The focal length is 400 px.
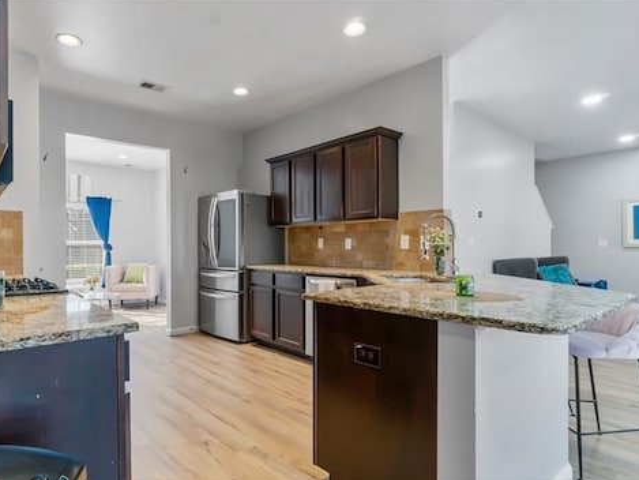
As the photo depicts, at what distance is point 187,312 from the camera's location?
4.91 metres

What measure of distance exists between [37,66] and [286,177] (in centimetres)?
256

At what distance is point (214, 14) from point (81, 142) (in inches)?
156

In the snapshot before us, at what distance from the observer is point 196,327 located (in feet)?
16.4

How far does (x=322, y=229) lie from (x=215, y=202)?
4.31ft

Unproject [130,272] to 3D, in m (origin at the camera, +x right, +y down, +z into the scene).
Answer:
(-3.45, 0.58, 6.93)

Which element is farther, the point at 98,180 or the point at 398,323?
the point at 98,180

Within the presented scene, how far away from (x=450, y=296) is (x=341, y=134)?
282 cm

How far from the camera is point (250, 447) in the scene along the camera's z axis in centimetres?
218

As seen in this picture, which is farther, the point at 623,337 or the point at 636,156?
the point at 636,156

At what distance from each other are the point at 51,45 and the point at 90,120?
128cm

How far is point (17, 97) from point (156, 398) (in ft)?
8.38

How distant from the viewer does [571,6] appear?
291 cm

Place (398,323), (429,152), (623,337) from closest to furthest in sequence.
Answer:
(398,323), (623,337), (429,152)

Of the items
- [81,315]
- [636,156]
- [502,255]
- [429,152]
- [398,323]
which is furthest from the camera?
[636,156]

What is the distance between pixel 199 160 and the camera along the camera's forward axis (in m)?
5.07

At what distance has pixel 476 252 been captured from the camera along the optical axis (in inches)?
185

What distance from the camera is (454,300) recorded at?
1.73 meters

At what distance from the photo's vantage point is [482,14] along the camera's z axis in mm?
2918

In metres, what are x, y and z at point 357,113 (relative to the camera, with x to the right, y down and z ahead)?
(0.37, -1.29, 4.17)

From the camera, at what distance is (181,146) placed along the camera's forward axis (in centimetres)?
490

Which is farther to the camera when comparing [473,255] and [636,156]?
[636,156]

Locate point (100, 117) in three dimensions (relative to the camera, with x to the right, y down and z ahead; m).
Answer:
(-2.42, -1.35, 4.17)
